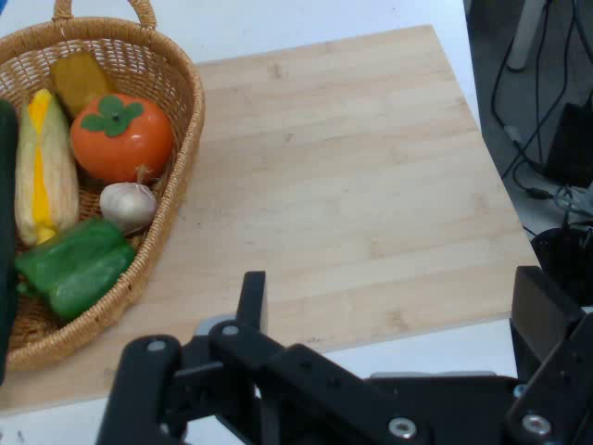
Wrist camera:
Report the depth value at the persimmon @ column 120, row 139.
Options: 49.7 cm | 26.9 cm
49.7 cm
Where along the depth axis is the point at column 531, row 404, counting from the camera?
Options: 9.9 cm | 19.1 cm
9.9 cm
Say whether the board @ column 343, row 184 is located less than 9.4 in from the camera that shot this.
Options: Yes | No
No
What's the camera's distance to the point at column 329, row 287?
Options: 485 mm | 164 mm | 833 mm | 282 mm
485 mm
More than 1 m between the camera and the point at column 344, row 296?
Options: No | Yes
No
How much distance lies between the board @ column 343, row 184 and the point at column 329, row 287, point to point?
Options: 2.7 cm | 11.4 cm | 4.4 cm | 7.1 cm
11.4 cm
